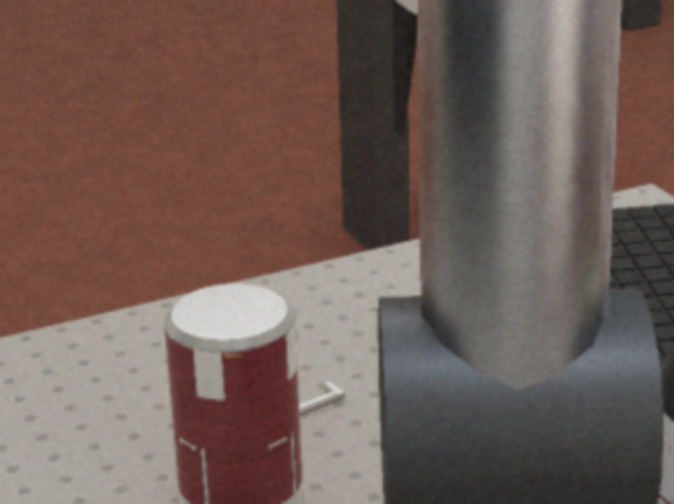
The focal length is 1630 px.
Which sits in front relative to the camera, the surface at <441, 178> or the surface at <631, 234>?
Answer:
the surface at <441, 178>
please estimate depth for the surface at <3, 366>
Answer in mm.
Answer:
roughly 1018 mm
How long would a straight line from the surface at <360, 315> to the surface at <441, 178> be (mm)?
Answer:
roughly 528 mm
What's the range from the camera to the surface at <244, 288> (mm)?
Answer:
roughly 841 mm
Would you say the surface at <553, 197> lies more than 400 mm from where the camera is?
Answer:
yep
i need the depth for the surface at <360, 315>
Answer in mm.
Answer:
roughly 1065 mm
Determine the distance from the surface at <553, 197> to the surface at <433, 259>. Answer in mm.
Answer:
roughly 50 mm
I want to know how far the surface at <433, 259> is from the camera. Answer in mm.
Answer:
roughly 559 mm
